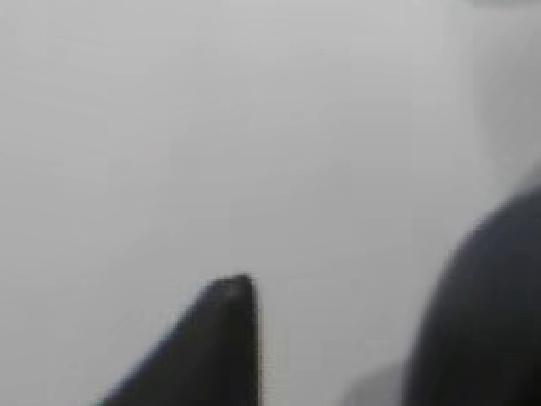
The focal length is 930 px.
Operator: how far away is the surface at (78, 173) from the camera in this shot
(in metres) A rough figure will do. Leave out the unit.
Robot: 0.20
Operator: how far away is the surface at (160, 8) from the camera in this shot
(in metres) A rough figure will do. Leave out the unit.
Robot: 0.24
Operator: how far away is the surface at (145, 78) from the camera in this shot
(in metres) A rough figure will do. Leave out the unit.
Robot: 0.22
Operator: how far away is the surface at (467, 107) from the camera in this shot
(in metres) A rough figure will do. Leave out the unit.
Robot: 0.20
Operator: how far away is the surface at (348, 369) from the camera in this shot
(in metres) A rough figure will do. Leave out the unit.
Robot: 0.16
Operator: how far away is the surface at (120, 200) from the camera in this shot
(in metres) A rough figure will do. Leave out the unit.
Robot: 0.20
